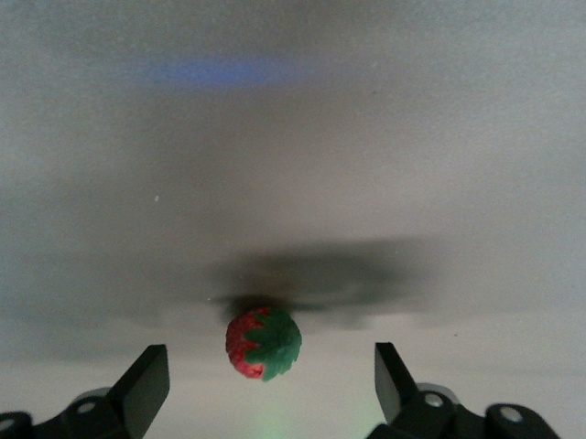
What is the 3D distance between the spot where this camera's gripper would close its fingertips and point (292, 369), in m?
0.05

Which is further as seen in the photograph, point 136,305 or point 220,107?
point 136,305

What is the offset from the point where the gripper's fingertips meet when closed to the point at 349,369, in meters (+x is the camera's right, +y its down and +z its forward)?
(0.042, 0.025, 0.038)

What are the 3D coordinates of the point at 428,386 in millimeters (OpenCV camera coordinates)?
(73, 90, 192)

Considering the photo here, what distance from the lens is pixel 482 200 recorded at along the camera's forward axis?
124 millimetres

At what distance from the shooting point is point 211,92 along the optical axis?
4.07 inches

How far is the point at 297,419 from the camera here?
24.9cm

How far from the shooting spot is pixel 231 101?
0.10m

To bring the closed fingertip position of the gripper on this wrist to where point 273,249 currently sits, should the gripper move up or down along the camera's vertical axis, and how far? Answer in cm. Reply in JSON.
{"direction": "up", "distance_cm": 4.8}

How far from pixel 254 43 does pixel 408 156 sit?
0.192ft

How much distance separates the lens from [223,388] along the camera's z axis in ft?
0.73

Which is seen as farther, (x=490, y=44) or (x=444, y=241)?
(x=444, y=241)

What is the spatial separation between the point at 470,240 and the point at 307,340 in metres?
0.10

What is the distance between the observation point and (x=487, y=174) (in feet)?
0.39

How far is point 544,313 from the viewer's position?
0.16m

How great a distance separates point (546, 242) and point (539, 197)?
0.080 feet

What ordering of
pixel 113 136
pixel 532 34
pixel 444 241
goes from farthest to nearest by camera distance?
pixel 444 241 → pixel 113 136 → pixel 532 34

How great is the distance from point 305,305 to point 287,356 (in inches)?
0.96

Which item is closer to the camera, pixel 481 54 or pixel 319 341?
pixel 481 54

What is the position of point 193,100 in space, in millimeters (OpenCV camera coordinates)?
(-30, -36, 105)

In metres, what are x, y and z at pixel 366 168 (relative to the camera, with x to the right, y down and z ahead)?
(0.024, -0.017, 0.118)

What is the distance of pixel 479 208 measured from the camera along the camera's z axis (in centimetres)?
12.7

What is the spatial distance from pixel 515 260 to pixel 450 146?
0.06 meters

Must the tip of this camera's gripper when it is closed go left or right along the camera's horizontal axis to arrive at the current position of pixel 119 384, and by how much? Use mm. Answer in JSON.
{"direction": "left", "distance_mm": 48}

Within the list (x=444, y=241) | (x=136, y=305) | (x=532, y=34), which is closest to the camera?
(x=532, y=34)

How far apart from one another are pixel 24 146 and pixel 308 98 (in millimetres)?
96

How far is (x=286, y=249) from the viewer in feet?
0.47
